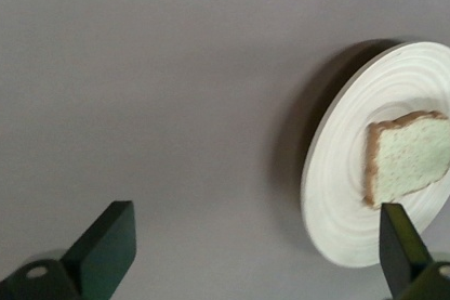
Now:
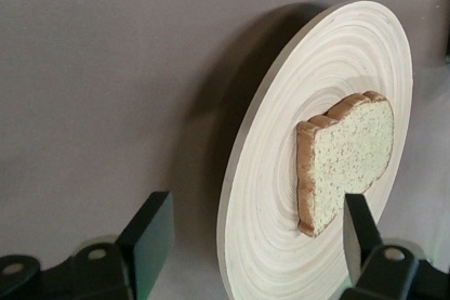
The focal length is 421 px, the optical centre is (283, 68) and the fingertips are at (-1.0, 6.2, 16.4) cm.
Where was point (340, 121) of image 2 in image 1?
[403, 127]
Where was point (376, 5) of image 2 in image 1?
[440, 46]
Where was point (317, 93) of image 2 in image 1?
[387, 104]
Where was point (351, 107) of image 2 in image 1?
[414, 119]
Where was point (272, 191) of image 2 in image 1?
[345, 168]
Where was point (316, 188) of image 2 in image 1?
[379, 173]
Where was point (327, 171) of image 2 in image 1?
[389, 163]
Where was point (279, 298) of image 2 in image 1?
[345, 247]
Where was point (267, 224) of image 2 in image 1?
[339, 191]
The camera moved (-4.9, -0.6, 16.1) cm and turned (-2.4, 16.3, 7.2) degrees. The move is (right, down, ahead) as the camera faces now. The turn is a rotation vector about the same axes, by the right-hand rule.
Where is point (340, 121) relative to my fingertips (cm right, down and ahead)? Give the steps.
In image 1: (403, 127)
Lens distortion: small
Corrected for the turn = (403, 127) rotated by (2.4, -16.3, -7.2) degrees = (285, 100)
Shift in x = 285 - 340 = -55 px
Pixels from centre = 285 - 283 = 2 px
Depth = (focal length * move right - pixels from centre * move ahead) / shift = (421 * (-4.9) - 2 * 16.1) / (-55) = (-2062.9 - 32.2) / (-55) = -2095.1 / (-55) = 38.1 cm
Right of the camera = (x - centre x) * depth / focal length = (340 - 283) * 38.1 / 421 = 5.2 cm
Down from the camera = (y - centre y) * depth / focal length = (121 - 68) * 38.1 / 421 = 4.8 cm
From the fingertips = (right, down, depth) - fingertips = (5.2, 4.8, 38.1) - (-1.0, 6.2, 16.4) = (6.2, -1.4, 21.7) cm
Would closing now pinch that exact spot? no
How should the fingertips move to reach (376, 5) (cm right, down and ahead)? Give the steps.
In image 1: (440, 46)
Lens distortion: small
Corrected for the turn = (440, 46) rotated by (2.4, -16.3, -7.2) degrees = (309, 19)
Shift in x = 309 - 376 = -67 px
Pixels from centre = 309 - 283 = 26 px
Depth = (focal length * move right - pixels from centre * move ahead) / shift = (421 * (-4.9) - 26 * 16.1) / (-67) = (-2062.9 - 418.6) / (-67) = -2481.5 / (-67) = 37.0 cm
Right of the camera = (x - centre x) * depth / focal length = (376 - 283) * 37.0 / 421 = 8.2 cm
Down from the camera = (y - centre y) * depth / focal length = (5 - 68) * 37.0 / 421 = -5.5 cm
From the fingertips = (right, down, depth) - fingertips = (8.2, -5.5, 37.0) - (-1.0, 6.2, 16.4) = (9.2, -11.7, 20.6) cm
Would closing now pinch that exact spot? no
